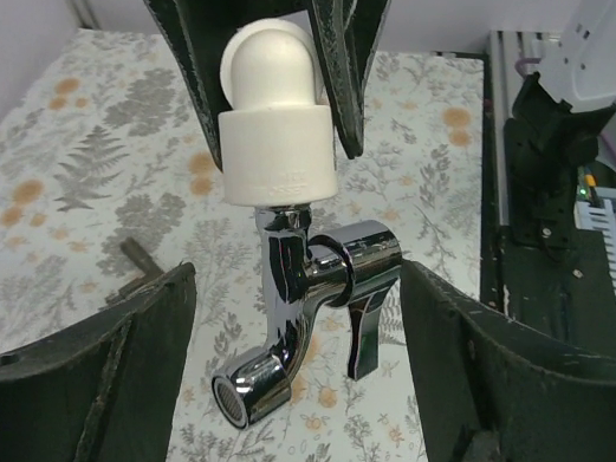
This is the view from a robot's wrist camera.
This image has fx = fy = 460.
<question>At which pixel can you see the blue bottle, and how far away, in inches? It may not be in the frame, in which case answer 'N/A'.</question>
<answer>N/A</answer>
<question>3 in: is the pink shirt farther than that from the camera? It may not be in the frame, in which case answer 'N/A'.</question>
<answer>N/A</answer>
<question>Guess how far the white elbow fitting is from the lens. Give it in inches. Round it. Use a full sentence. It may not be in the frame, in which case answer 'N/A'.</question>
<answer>The estimated depth of the white elbow fitting from the camera is 5 in.</answer>
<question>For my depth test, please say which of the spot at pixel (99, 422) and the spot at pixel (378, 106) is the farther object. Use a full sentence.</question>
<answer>Of the spot at pixel (99, 422) and the spot at pixel (378, 106), the one with the larger depth is the spot at pixel (378, 106).</answer>
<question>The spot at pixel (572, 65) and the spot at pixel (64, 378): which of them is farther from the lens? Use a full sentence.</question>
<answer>Measured from the camera, the farther of the spot at pixel (572, 65) and the spot at pixel (64, 378) is the spot at pixel (572, 65).</answer>
